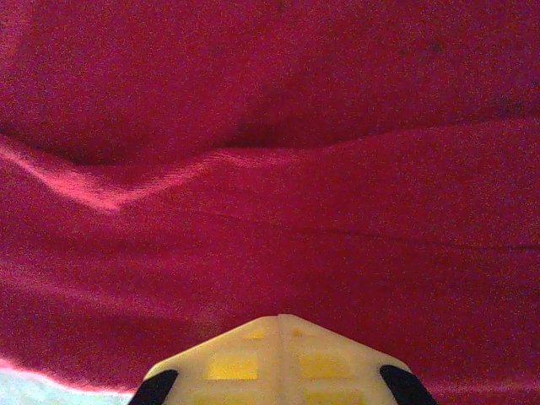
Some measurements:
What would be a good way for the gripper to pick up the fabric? Pinch a raised fold.
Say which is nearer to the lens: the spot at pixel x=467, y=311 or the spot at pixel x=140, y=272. It looks like the spot at pixel x=467, y=311 is nearer.
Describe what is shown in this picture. A wrinkled red cloth fills most of the view, with the tip of a yellow gripper at the bottom and a bit of pale surface in the lower left corner.
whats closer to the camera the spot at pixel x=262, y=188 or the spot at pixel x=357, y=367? The spot at pixel x=357, y=367 is the nearer one.
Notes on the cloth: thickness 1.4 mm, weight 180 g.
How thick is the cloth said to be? The cloth is said to be 1.4 mm thick.
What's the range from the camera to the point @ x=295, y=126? Roughly 92 mm from the viewpoint.
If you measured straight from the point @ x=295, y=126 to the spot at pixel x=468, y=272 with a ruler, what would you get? Looks like 64 mm.
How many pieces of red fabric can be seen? There appears to be one piece of red fabric.
